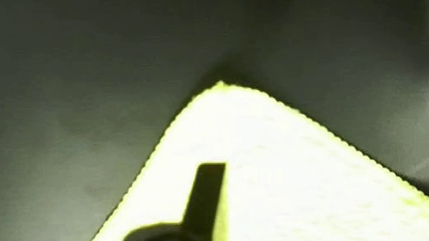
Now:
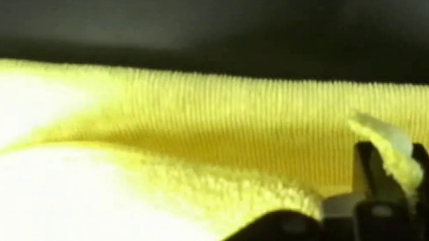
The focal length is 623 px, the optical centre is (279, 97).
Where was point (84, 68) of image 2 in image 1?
out of view
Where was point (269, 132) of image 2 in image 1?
out of view
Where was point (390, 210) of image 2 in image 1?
on the gripper
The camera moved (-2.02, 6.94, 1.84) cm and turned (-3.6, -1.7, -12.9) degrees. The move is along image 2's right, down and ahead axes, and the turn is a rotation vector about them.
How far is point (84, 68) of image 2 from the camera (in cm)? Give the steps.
In image 1: out of view, so can't triangulate
Estimated depth ≈ 21.9 cm
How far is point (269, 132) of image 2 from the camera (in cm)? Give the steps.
In image 1: out of view, so can't triangulate
Estimated depth ≈ 21.6 cm
